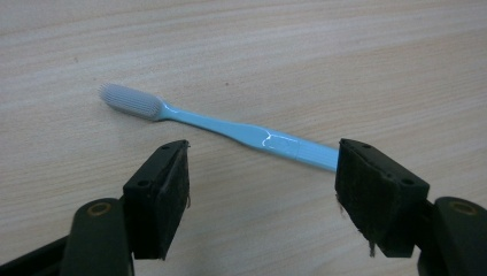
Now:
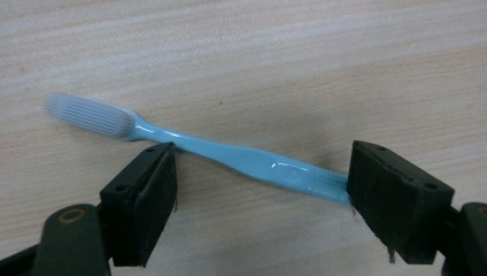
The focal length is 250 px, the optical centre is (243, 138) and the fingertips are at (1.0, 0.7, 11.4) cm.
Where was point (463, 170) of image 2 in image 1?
[407, 133]
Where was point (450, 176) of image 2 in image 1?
[398, 138]
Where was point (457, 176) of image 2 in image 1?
[402, 137]
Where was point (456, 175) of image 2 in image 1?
[401, 136]
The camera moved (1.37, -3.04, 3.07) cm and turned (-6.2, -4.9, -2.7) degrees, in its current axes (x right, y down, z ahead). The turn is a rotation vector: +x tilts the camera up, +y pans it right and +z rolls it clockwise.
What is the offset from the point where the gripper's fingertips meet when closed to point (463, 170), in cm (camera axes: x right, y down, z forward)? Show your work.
In image 1: (407, 133)
Lens distortion: small
Corrected for the turn = (407, 133) rotated by (6.2, 4.9, 2.7) degrees = (441, 113)
Disparity in y = 113 - 170 = -57 px
Pixels from centre = 113 - 138 = -25 px
Depth = (focal length * move down - pixels from centre * move ahead) / disparity = (250 * (-3.04) - (-25) * 3.07) / (-57) = (-760 - (-76.75)) / (-57) = -683.25 / (-57) = 12.0 cm
Right of the camera ≈ 10.7 cm
Down from the camera ≈ 1.6 cm
Offset = (right, down, depth) - fingertips = (10.7, 1.6, 12.0) - (1.0, 0.7, 11.4) = (9.7, 0.9, 0.6) cm
If I closed now, would that point be between the fingertips? no
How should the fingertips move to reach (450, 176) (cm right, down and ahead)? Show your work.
In image 1: (398, 138)
Lens distortion: small
Corrected for the turn = (398, 138) rotated by (6.2, 4.9, 2.7) degrees = (431, 118)
Disparity in y = 118 - 176 = -58 px
Pixels from centre = 118 - 138 = -20 px
Depth = (focal length * move down - pixels from centre * move ahead) / disparity = (250 * (-3.04) - (-20) * 3.07) / (-58) = (-760 - (-61.4)) / (-58) = -698.6 / (-58) = 12.0 cm
Right of the camera = (x - centre x) * depth / focal length = (450 - 243) * 12.0 / 250 = 9.9 cm
Down from the camera = (y - centre y) * depth / focal length = (176 - 138) * 12.0 / 250 = 1.8 cm
Offset = (right, down, depth) - fingertips = (9.9, 1.8, 12.0) - (1.0, 0.7, 11.4) = (8.9, 1.1, 0.6) cm
If I closed now, would that point be between the fingertips? no
